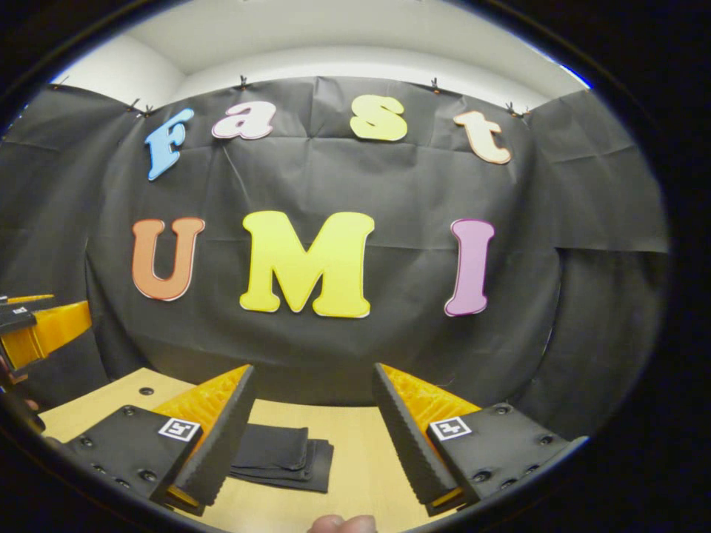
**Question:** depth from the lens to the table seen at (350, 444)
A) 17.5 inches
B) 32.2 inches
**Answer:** A) 17.5 inches

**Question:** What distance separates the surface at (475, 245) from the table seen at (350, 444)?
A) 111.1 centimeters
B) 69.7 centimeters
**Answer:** B) 69.7 centimeters

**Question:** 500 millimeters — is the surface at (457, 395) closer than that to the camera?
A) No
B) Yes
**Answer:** A) No

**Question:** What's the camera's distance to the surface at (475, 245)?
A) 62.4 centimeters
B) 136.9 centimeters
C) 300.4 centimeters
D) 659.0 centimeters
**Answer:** A) 62.4 centimeters

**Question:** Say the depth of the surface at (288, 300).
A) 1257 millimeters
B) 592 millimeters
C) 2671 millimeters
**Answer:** B) 592 millimeters

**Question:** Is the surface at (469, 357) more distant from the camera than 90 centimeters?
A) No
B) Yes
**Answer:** A) No

